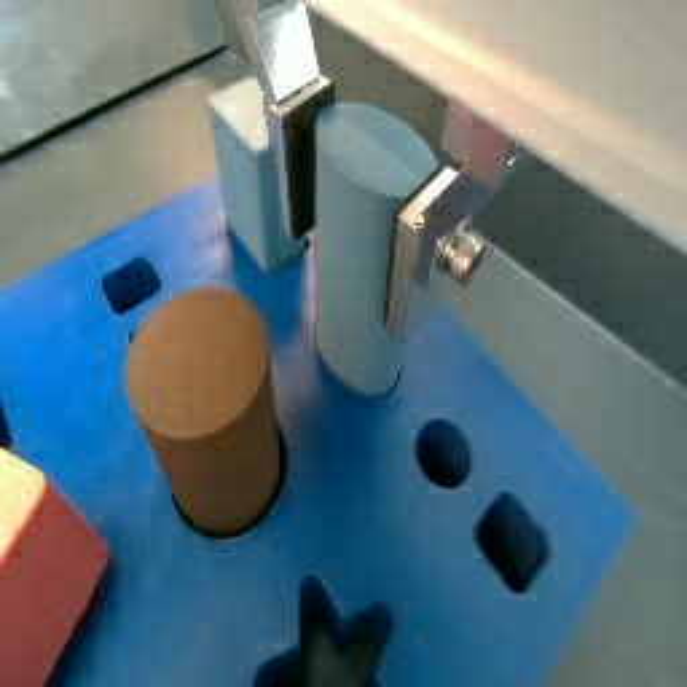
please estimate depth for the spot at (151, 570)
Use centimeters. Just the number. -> 13.6
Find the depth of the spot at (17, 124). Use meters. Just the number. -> 0.314
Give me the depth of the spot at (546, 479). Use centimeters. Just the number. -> 16.0
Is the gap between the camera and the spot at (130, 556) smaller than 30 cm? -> yes
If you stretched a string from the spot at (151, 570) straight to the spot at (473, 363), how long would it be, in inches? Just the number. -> 5.5
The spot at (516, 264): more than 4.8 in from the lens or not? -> yes
